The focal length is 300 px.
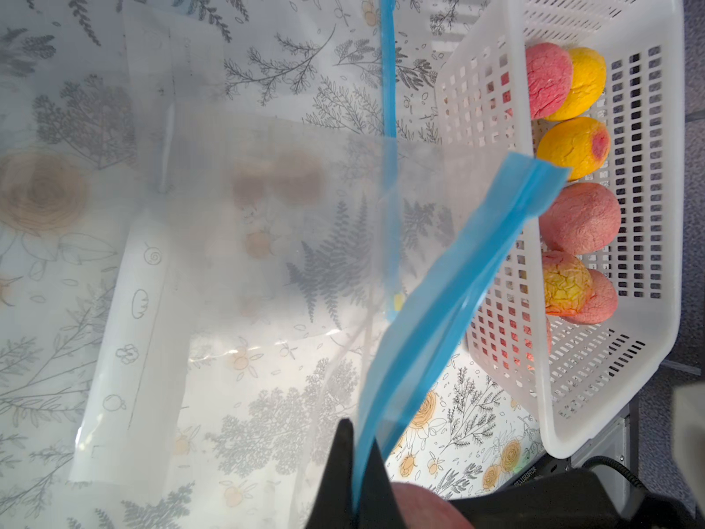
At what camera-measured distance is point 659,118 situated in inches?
12.02

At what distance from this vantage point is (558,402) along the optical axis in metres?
0.27

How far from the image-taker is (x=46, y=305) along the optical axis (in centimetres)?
16.1

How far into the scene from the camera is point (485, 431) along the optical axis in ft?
1.16

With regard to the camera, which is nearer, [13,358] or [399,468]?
[13,358]

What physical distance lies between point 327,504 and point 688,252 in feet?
2.08

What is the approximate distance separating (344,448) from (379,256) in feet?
0.63

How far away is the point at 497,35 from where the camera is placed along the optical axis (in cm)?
19.2

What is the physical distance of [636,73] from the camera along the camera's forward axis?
306 mm

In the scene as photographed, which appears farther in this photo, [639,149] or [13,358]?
[639,149]

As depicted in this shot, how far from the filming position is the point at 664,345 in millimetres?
324

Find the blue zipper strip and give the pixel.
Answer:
(449, 283)

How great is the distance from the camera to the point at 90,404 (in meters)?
0.17

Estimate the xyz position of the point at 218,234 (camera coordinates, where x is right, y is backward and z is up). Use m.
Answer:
(-0.091, -0.200, 0.019)

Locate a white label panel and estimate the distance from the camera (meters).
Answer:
(128, 348), 0.181 meters

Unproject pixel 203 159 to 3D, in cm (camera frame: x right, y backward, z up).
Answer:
(-9.7, -19.2, 6.4)

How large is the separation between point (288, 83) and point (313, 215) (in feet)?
0.30

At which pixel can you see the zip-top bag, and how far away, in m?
(243, 275), 0.209 m

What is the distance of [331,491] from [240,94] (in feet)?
0.71

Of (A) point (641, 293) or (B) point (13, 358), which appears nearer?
(B) point (13, 358)
